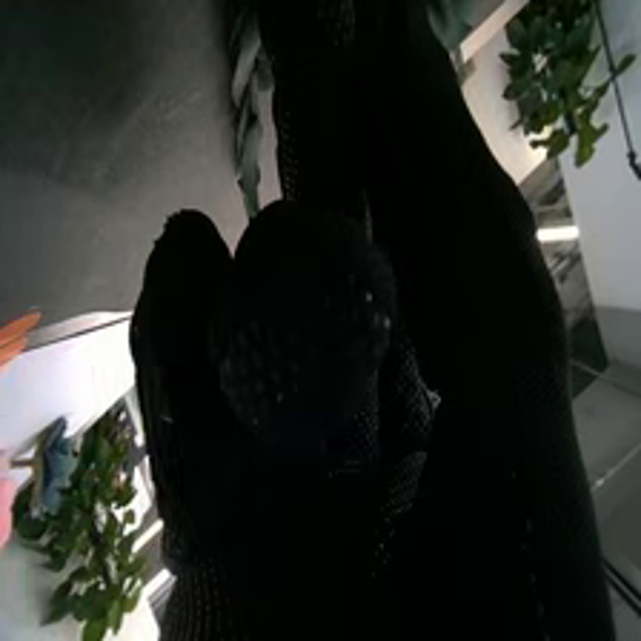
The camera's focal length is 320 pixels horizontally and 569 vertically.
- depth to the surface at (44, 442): 10.3in.
